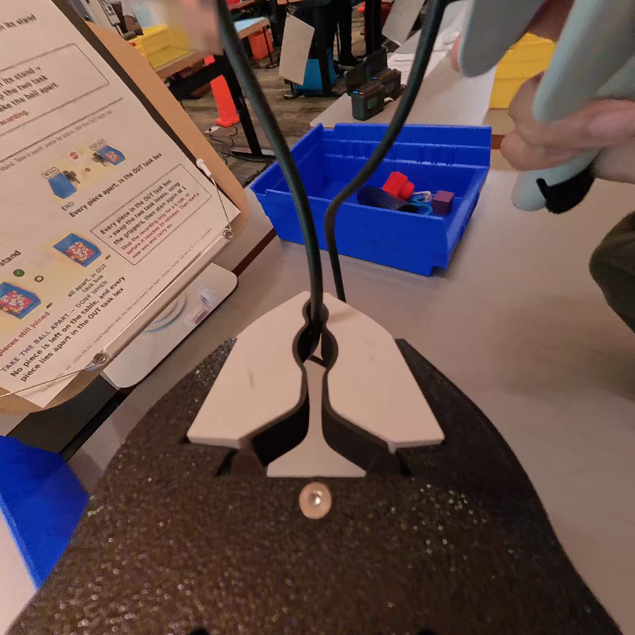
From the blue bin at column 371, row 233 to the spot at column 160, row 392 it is 34.1 centimeters.
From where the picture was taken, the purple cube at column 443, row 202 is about 41.1 centimeters away.
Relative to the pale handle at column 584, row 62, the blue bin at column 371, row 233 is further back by 28.0 centimeters.
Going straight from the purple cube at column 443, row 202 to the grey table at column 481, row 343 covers 23.5 centimeters.
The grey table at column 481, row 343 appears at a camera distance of 29.9 centimeters.
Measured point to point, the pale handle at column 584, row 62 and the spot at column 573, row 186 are 8.8 centimeters apart.
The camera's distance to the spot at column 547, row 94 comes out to 7.4 centimeters.
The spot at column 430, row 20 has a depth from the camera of 6.7 centimeters.
